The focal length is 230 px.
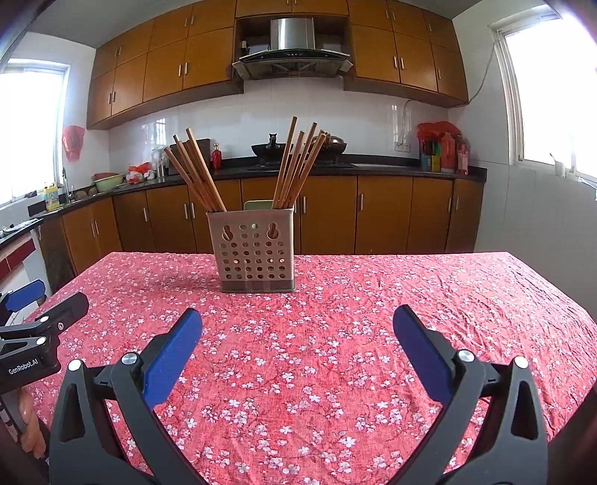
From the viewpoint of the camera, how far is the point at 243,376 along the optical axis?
8.60 inches

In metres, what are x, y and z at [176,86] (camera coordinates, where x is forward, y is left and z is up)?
(1.312, 0.957, 1.227)

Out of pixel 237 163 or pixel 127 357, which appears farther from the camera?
pixel 237 163

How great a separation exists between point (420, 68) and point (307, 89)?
101.4cm

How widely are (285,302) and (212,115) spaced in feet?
6.606

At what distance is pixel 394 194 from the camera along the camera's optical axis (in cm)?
146.4

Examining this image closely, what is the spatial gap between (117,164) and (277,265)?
2.595m

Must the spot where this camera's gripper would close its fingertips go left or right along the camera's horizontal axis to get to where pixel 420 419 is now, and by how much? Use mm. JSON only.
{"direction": "right", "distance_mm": 118}

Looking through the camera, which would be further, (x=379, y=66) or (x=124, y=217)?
(x=124, y=217)

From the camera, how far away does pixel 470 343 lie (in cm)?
22.8

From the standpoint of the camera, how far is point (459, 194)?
4.740 ft

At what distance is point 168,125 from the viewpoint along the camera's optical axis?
69.05 inches

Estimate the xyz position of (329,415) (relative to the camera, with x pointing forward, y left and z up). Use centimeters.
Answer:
(17.3, -3.0, -16.5)

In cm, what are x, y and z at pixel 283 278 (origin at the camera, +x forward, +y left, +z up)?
(37.7, 2.4, -6.0)

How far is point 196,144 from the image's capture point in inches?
10.41

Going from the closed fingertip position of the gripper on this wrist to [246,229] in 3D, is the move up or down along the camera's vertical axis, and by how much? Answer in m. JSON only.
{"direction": "up", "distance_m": 0.056}

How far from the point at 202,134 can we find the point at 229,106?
1.162 ft

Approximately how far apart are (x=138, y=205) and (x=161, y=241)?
1.129 feet

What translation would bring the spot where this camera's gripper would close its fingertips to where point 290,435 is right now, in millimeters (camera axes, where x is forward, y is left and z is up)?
(24, 8, -137)

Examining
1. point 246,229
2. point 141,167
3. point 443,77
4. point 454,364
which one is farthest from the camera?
point 141,167

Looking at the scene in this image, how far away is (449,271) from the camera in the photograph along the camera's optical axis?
0.428 metres

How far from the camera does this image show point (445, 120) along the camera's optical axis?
1.754 meters

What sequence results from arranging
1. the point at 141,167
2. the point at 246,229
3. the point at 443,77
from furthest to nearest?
1. the point at 141,167
2. the point at 443,77
3. the point at 246,229

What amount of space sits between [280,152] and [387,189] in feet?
2.567

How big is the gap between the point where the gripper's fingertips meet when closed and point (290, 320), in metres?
0.200

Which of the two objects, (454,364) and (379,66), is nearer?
(454,364)

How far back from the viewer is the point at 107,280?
392 mm
